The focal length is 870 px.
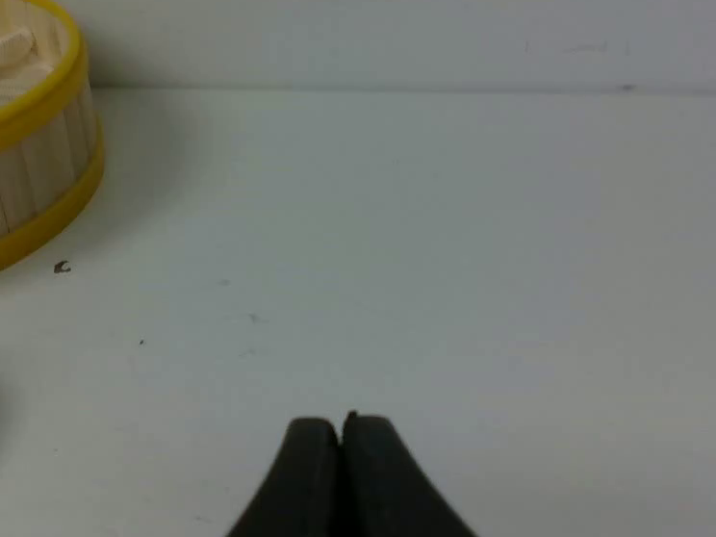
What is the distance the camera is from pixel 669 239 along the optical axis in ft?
1.496

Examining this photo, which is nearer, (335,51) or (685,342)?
(685,342)

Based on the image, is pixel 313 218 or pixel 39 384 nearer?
pixel 39 384

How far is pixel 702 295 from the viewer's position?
419 mm

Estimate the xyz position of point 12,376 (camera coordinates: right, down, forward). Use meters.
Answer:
(-0.144, 0.045, 0.359)

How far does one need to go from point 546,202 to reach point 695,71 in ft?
0.558

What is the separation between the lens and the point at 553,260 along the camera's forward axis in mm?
438

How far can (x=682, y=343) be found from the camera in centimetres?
39.1

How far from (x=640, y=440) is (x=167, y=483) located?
0.180 m

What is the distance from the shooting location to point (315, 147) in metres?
0.526

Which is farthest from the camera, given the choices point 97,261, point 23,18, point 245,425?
point 23,18

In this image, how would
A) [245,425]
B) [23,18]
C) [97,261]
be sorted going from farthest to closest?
[23,18]
[97,261]
[245,425]

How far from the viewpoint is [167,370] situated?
366mm

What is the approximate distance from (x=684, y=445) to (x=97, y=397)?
0.757ft

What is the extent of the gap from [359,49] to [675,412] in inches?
12.53

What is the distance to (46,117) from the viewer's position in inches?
16.49

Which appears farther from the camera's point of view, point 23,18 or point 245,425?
point 23,18

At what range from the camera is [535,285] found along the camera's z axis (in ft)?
1.384

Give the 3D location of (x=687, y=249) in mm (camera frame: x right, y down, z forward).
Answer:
(165, -10, 449)

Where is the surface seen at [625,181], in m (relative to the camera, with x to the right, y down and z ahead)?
(0.150, -0.049, 0.502)

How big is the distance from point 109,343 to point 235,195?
13.1 cm

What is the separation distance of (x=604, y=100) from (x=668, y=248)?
16.7cm

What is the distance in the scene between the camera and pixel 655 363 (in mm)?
379
